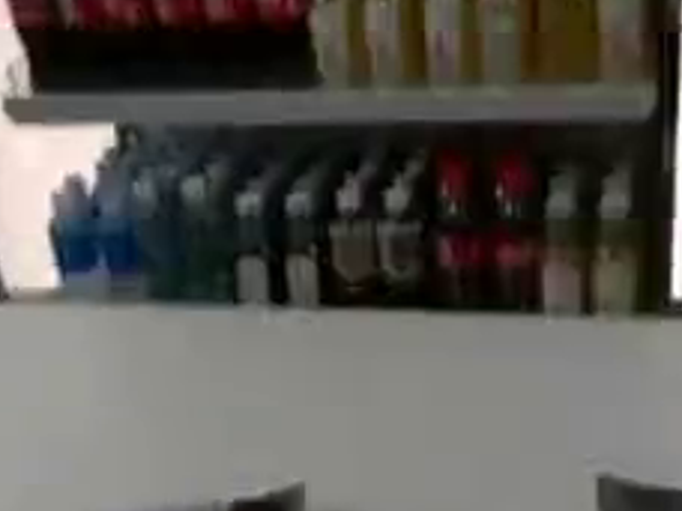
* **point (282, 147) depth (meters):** 1.56
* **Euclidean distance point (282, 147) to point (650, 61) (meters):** 0.60
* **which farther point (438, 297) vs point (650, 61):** point (438, 297)
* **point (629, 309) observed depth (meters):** 1.28
